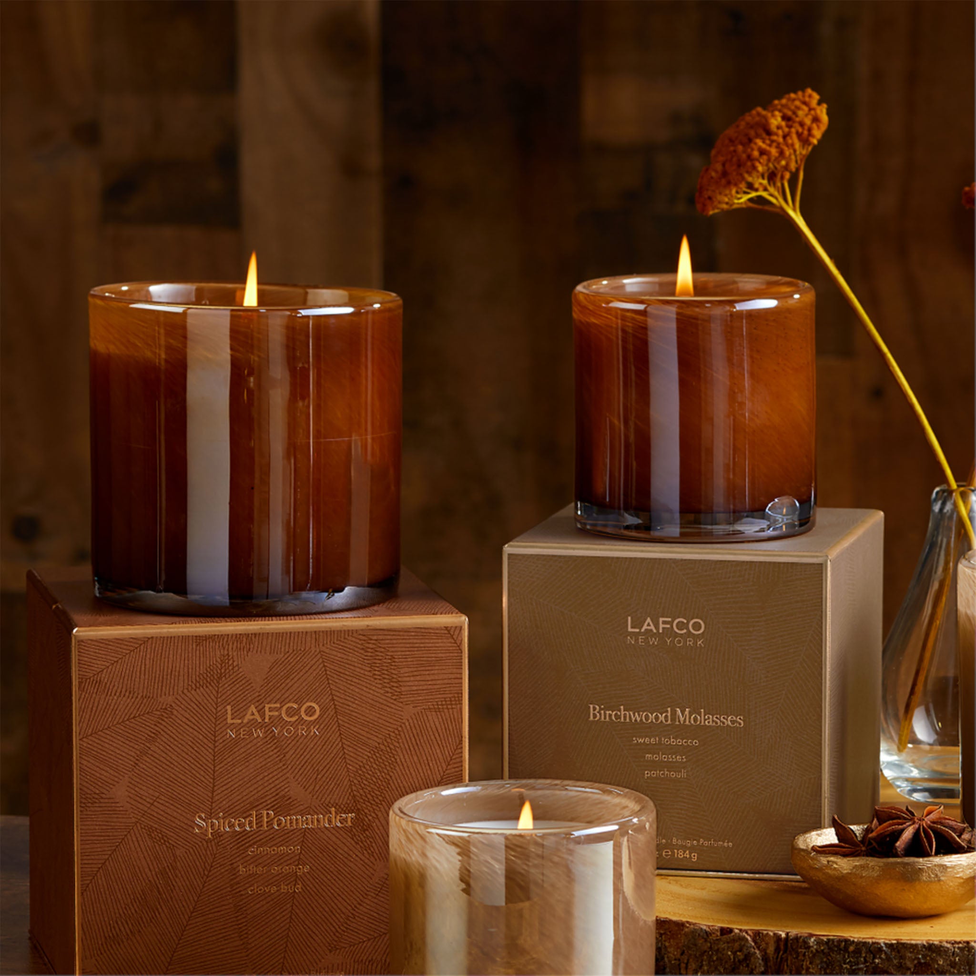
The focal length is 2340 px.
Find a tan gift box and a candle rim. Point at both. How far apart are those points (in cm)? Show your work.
Tan gift box: pixel (701, 678), depth ≈ 78.7 cm
Candle rim: pixel (351, 292), depth ≈ 79.4 cm
Offset across the image ≈ 17.6 cm
Depth offset = 79.4 - 78.7 = 0.7 cm
Distance = sqrt(offset across the image^2 + depth offset^2) = sqrt(17.6^2 + 0.7^2) = 17.6 cm
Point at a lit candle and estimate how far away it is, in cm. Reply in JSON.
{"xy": [245, 446], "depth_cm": 73.3}
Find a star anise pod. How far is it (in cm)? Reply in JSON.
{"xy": [842, 842], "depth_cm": 76.8}
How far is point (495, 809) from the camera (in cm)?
69.8
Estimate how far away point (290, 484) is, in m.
0.738
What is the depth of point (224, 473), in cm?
73.4
